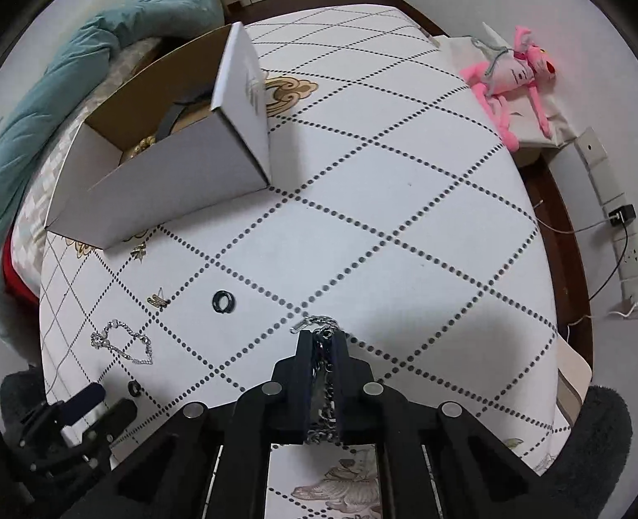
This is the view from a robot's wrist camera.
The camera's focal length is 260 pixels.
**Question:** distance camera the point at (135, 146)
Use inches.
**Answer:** 7.8 inches

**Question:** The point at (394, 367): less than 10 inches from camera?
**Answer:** yes

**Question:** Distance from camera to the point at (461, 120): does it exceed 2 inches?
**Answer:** yes

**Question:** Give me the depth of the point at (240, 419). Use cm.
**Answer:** 6.1 centimeters

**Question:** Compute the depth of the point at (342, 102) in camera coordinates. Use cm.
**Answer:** 16.5 centimeters

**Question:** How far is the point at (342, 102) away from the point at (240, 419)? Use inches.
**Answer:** 7.8 inches

